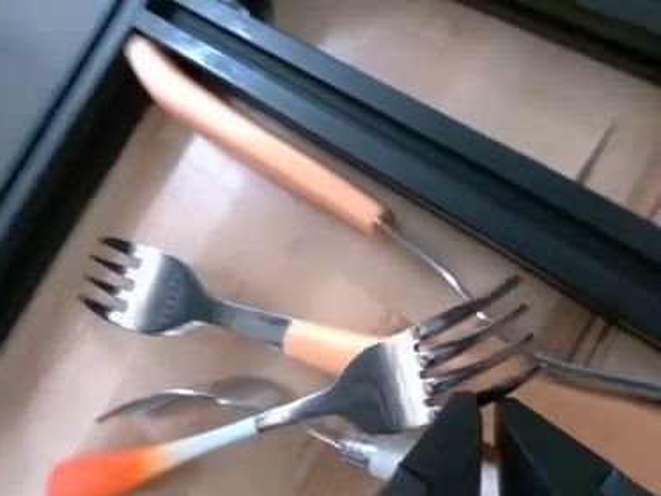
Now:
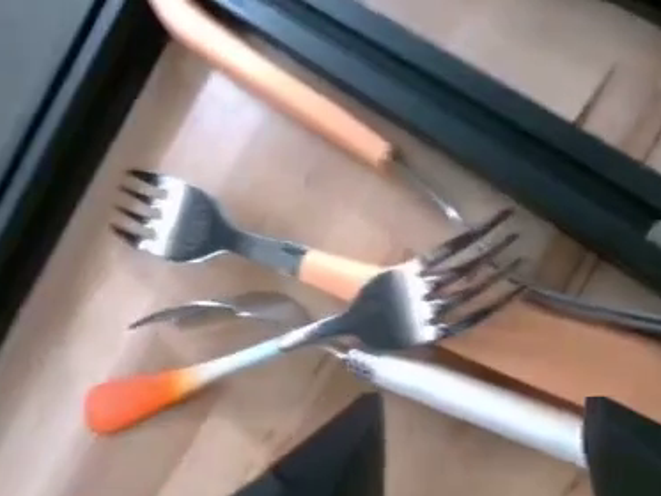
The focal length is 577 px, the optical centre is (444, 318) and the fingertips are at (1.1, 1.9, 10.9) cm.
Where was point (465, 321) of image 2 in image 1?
[474, 402]
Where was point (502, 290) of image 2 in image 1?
[517, 368]
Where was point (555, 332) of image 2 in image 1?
[567, 405]
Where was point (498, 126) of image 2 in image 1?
[498, 187]
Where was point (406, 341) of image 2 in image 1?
[400, 423]
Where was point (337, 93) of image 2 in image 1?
[326, 156]
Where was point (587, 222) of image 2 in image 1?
[595, 285]
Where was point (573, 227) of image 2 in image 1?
[579, 290]
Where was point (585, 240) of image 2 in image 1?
[592, 303]
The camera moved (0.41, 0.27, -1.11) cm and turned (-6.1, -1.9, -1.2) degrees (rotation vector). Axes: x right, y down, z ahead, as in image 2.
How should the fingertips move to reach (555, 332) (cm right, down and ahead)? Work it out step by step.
Match in image 1: (567, 405)
Lens distortion: small
Corrected for the turn = (567, 405) rotated by (6.1, 1.9, 1.2) degrees = (585, 346)
Parallax in x = 585 − 555 = 30 px
Pixels from centre = 585 − 444 = 141 px
Depth = (focal length × move right − pixels from centre × move ahead) / parallax = (577 × 0.41 − 141 × (-1.11)) / 30 = (236.57 − (-156.51)) / 30 = 393.08 / 30 = 13.1 cm
Right of the camera = (x − centre x) × depth / focal length = (555 − 444) × 13.1 / 577 = 2.5 cm
Down from the camera = (y − centre y) × depth / focal length = (332 − 318) × 13.1 / 577 = 0.3 cm
Offset = (right, down, depth) − fingertips = (2.5, 0.3, 13.1) − (1.1, 1.9, 10.9) = (1.4, -1.6, 2.2) cm
If I closed now, would that point be between the fingertips? no
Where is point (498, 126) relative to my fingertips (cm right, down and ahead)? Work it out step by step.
Match in image 1: (498, 187)
Lens distortion: small
Corrected for the turn = (498, 187) rotated by (6.1, 1.9, 1.2) degrees = (523, 121)
Parallax in x = 523 − 498 = 25 px
Pixels from centre = 523 − 444 = 79 px
Depth = (focal length × move right − pixels from centre × move ahead) / parallax = (577 × 0.41 − 79 × (-1.11)) / 25 = (236.57 − (-87.69)) / 25 = 324.26 / 25 = 13.0 cm
Right of the camera = (x − centre x) × depth / focal length = (498 − 444) × 13.0 / 577 = 1.2 cm
Down from the camera = (y − centre y) × depth / focal length = (126 − 318) × 13.0 / 577 = -4.3 cm
Offset = (right, down, depth) − fingertips = (1.2, -4.3, 13.0) − (1.1, 1.9, 10.9) = (0.1, -6.2, 2.1) cm
If I closed now, would that point be between the fingertips? no
